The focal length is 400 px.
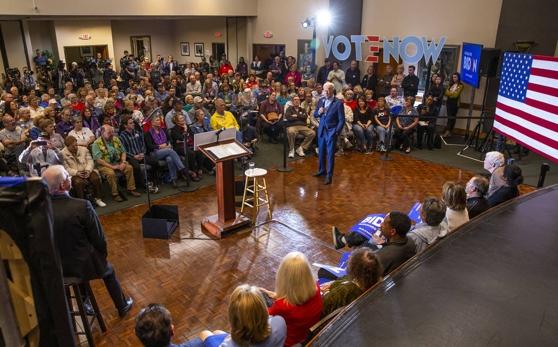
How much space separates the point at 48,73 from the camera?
13.5 meters

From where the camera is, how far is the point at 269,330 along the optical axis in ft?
6.72

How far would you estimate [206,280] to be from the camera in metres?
3.87

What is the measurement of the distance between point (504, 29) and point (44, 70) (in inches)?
543

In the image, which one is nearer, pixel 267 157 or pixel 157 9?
pixel 267 157

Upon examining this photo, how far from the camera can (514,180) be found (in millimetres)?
3904

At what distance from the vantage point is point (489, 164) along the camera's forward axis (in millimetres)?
4531

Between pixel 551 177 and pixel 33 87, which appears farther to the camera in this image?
pixel 33 87

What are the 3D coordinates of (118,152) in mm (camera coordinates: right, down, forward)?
(-2343, -310, 5781)

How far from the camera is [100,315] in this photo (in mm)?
3189

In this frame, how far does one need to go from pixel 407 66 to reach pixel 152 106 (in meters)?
7.12

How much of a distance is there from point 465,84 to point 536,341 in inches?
356

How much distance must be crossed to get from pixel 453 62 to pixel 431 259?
8.68m

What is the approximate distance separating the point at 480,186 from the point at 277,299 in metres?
2.32

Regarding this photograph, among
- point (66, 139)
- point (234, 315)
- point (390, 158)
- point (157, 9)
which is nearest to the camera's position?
point (234, 315)

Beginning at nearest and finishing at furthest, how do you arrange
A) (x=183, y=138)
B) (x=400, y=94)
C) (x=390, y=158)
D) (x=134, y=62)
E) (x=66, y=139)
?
(x=66, y=139), (x=183, y=138), (x=390, y=158), (x=400, y=94), (x=134, y=62)

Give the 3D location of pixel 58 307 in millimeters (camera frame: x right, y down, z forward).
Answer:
(-562, 342, 1013)

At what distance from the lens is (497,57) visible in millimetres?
8070

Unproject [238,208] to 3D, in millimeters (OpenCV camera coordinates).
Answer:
(-568, 490, 5539)

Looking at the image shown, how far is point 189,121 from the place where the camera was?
6969 mm

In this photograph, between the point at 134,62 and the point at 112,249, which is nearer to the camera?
the point at 112,249

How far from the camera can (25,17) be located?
1092 cm

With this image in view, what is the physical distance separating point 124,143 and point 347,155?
4.26 metres
